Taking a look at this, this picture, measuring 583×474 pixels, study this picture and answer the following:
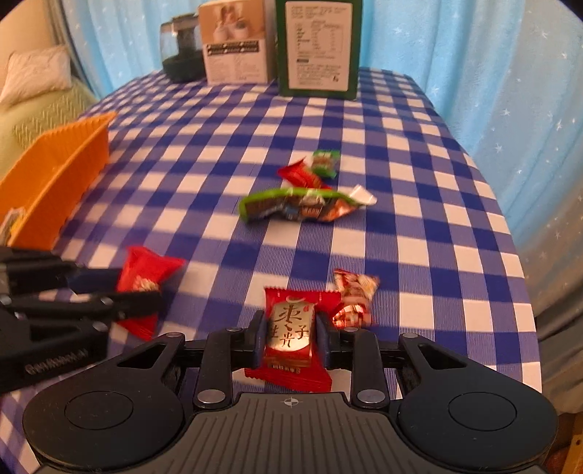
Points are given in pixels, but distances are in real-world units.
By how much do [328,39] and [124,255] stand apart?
389 mm

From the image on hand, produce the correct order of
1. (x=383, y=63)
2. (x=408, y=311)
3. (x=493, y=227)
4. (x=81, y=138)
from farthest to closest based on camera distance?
(x=383, y=63) > (x=81, y=138) > (x=493, y=227) > (x=408, y=311)

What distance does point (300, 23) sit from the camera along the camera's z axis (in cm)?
29.2

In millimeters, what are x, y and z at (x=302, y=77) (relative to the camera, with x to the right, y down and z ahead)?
(18, -275, 366)

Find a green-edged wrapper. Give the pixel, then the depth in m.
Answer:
(299, 204), 0.218 m

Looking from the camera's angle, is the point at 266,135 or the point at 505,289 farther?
the point at 266,135

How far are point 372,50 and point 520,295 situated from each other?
2.091 ft

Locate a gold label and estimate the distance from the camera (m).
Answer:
[290, 328], 0.126 m

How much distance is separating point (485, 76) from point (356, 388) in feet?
2.480

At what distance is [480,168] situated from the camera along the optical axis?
2.052 ft

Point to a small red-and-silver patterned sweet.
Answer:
(355, 299)

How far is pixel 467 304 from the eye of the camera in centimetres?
18.2

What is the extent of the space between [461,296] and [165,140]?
395 mm

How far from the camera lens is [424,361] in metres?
0.069

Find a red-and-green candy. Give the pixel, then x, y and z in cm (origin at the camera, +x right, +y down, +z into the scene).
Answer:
(310, 168), at (1.9, -8.1, 25.3)

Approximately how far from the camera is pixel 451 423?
0.042 m

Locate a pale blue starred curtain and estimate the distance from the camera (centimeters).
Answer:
(474, 73), 45.0 centimeters

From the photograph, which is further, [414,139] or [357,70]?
[357,70]

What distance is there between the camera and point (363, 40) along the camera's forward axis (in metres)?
0.515

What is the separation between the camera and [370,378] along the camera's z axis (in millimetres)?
65

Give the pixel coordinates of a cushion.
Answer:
(36, 73)

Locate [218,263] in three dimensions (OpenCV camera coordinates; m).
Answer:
(-0.058, 0.009, 0.214)

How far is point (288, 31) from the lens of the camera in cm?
30.5
